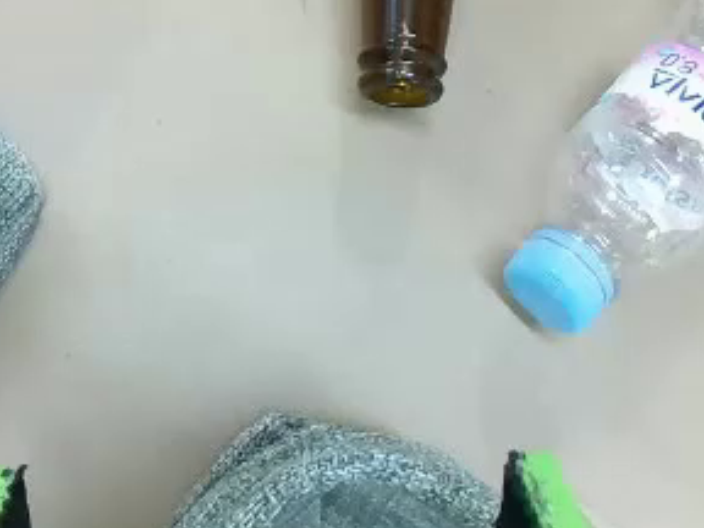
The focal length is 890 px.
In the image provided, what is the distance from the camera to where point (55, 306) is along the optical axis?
9.92 inches

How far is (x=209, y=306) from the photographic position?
0.265 m

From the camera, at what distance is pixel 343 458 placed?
0.184 metres

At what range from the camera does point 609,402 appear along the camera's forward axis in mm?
298

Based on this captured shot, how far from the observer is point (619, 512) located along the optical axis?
0.968ft

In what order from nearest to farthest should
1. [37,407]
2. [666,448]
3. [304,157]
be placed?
[37,407] → [304,157] → [666,448]

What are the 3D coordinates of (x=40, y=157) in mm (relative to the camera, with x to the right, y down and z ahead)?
(-95, -32, 256)

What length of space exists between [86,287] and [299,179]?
0.245 ft

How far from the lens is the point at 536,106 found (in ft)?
0.994

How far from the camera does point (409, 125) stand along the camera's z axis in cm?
28.9

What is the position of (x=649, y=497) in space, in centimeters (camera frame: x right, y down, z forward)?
(10.8, 8.4, 29.9)

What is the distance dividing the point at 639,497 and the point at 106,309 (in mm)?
195

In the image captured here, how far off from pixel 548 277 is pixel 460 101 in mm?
70

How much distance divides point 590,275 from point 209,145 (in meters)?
0.125

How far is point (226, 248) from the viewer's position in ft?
0.880

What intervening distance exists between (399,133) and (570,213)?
0.068m

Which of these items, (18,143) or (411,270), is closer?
(18,143)

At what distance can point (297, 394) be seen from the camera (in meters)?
0.269

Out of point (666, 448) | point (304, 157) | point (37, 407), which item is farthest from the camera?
point (666, 448)

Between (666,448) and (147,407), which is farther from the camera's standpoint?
(666,448)

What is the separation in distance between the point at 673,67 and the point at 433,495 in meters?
0.179

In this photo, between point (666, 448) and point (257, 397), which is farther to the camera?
point (666, 448)

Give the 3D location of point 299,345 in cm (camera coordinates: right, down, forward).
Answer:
(-1.6, 2.5, 27.1)
